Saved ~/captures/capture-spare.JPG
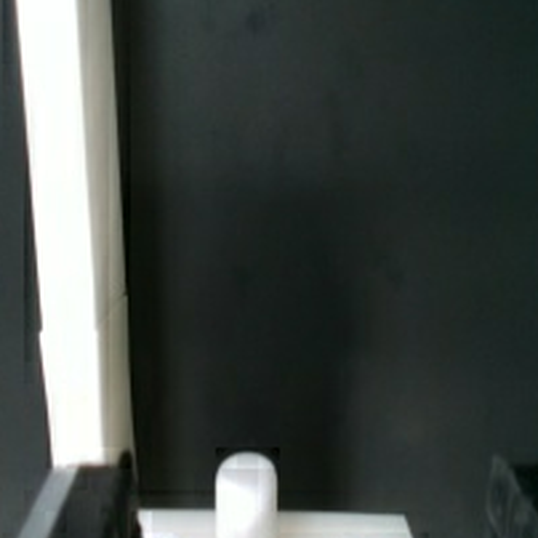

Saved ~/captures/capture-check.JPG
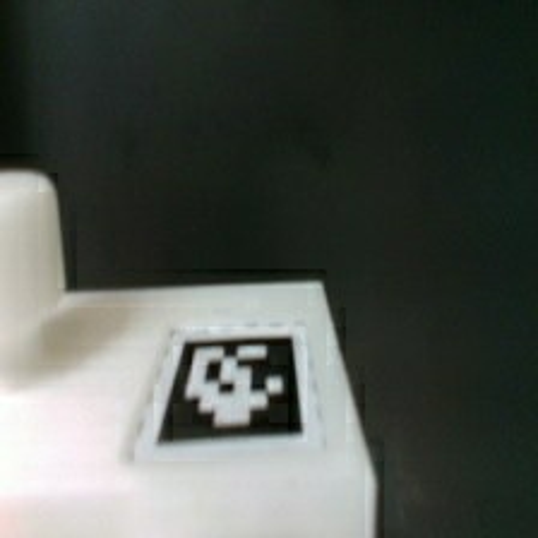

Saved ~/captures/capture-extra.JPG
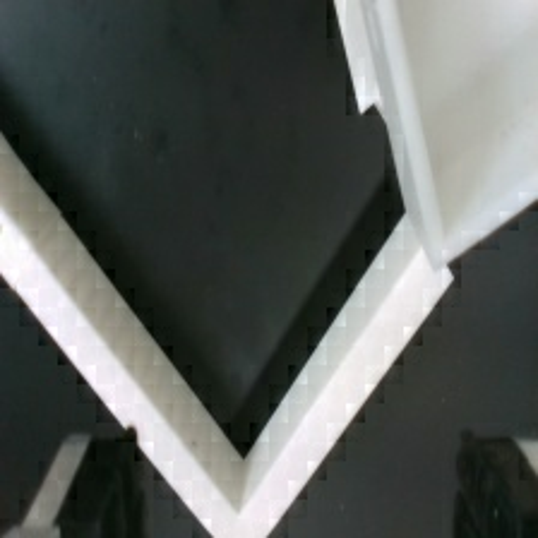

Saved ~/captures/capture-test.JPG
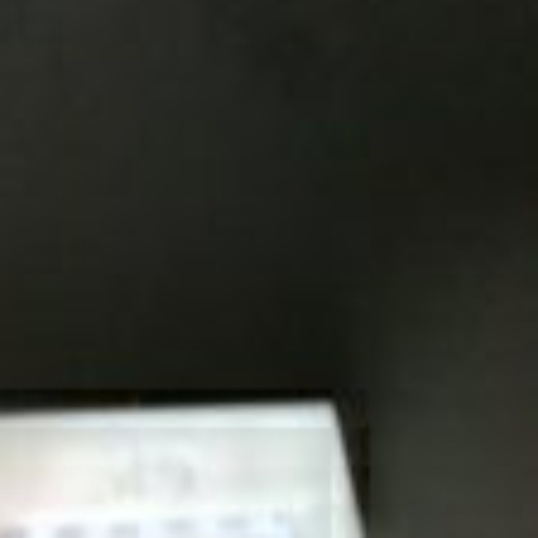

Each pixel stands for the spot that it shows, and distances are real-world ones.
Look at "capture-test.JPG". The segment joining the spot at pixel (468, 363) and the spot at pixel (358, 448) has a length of 1.5 centimeters.
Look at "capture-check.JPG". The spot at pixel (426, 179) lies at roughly 13.4 centimeters from the camera.
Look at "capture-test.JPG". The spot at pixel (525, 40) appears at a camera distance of 9.3 centimeters.
